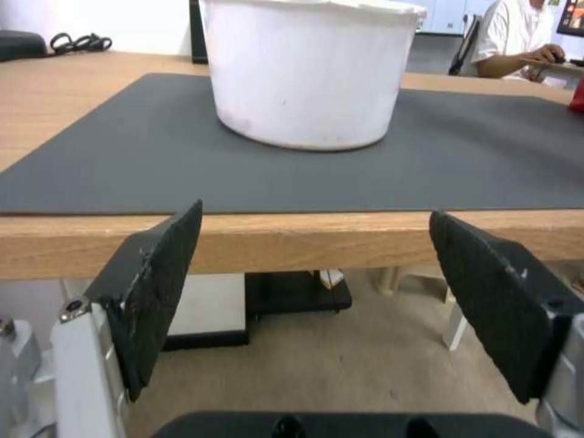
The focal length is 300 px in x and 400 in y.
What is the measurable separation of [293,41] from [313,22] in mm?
18

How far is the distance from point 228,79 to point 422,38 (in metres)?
3.29

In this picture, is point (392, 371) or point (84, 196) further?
point (392, 371)

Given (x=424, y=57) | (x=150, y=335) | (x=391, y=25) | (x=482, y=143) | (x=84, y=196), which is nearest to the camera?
(x=150, y=335)

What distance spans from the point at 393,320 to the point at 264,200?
1203 mm

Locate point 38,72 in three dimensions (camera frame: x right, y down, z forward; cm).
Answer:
(-39.8, -17.4, 46.4)

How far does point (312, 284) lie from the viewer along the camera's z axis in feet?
4.27

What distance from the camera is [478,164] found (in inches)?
12.21

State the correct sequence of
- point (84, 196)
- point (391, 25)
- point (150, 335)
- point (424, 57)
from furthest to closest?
1. point (424, 57)
2. point (391, 25)
3. point (84, 196)
4. point (150, 335)

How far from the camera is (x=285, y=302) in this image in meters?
1.21

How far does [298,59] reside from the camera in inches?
9.39

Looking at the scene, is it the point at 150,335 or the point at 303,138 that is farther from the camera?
the point at 303,138

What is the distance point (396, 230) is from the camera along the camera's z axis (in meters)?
0.20

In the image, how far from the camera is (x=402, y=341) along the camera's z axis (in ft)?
3.92

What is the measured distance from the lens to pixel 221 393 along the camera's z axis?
97.4cm

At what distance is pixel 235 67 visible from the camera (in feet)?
0.85

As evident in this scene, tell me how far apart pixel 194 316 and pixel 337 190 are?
937 millimetres

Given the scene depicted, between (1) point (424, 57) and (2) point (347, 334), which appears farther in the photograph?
(1) point (424, 57)

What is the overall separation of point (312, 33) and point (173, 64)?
505mm

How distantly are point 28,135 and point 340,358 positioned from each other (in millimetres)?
1050

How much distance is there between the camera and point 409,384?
41.52 inches

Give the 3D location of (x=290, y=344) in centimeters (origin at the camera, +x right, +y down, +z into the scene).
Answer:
(-0.3, 35.8, 113.6)

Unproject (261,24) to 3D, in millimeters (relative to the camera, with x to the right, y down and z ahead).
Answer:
(-23, -114, 229)
